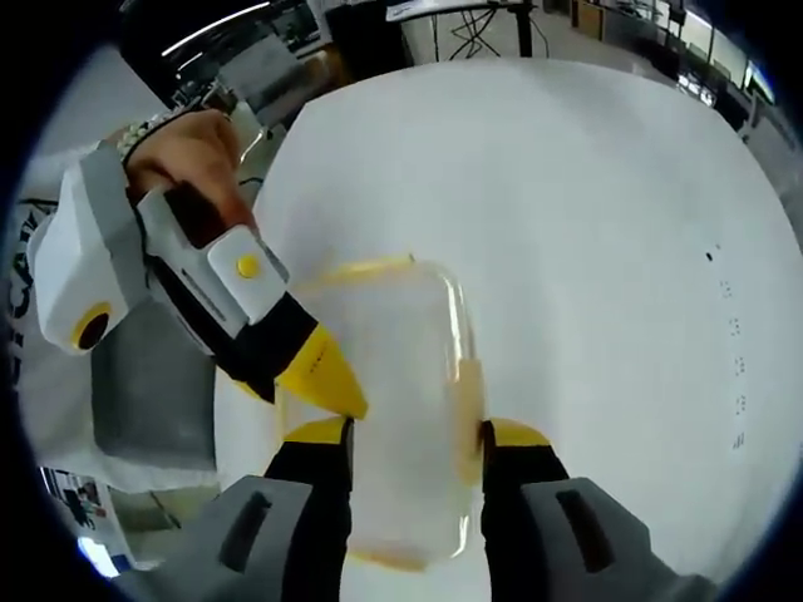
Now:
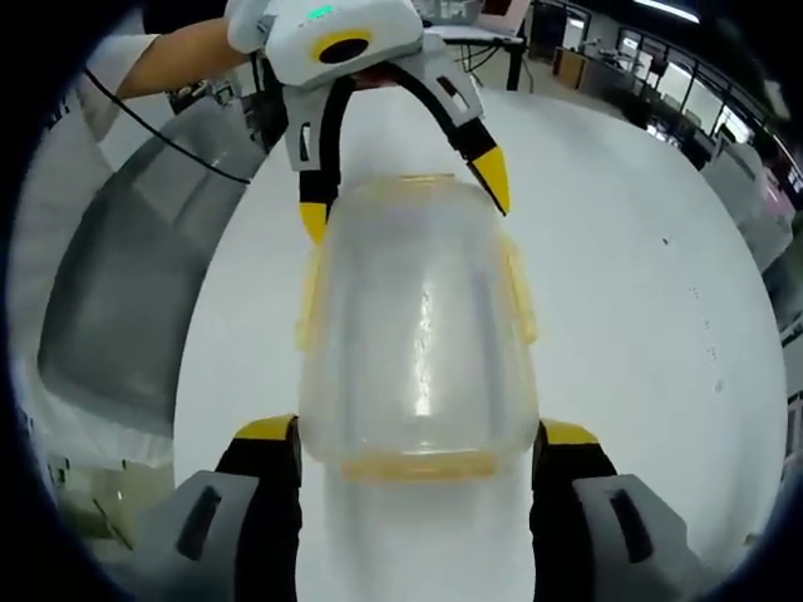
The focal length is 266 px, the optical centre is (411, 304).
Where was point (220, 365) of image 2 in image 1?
[243, 419]
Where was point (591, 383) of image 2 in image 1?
[580, 461]
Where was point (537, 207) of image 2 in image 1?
[551, 232]
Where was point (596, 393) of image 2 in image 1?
[583, 470]
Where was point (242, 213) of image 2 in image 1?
hidden
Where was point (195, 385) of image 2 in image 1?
[227, 433]
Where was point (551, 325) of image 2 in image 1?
[545, 400]
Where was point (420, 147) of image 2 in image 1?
[413, 158]
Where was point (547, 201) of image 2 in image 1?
[565, 220]
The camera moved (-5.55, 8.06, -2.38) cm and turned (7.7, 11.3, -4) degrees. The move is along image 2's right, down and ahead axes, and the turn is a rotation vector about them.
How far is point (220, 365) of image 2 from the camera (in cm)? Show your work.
Same point in image 1: (243, 419)
Lens distortion: too large to triangulate
Depth by eye ≈ 19.0 cm
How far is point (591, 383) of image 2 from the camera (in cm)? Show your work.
Same point in image 1: (580, 461)
Lens distortion: too large to triangulate
Depth by eye ≈ 16.9 cm
